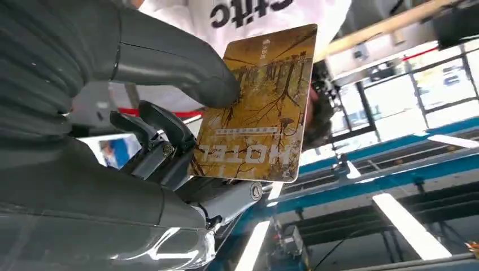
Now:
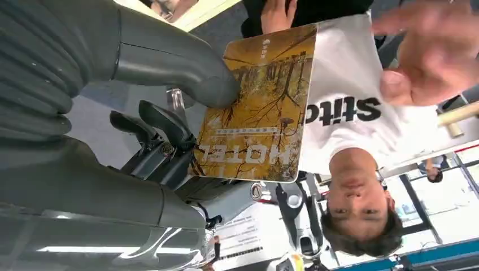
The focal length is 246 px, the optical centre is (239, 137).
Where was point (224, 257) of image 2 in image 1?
hidden
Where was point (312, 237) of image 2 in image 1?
hidden
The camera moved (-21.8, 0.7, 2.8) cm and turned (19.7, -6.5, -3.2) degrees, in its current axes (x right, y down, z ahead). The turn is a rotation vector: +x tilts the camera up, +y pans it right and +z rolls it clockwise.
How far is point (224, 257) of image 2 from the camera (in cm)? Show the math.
Match in image 1: hidden, so can't triangulate
Depth ~ 631.1 cm
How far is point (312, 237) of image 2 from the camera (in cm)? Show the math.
Match in image 1: hidden, so can't triangulate
Depth ~ 150.7 cm
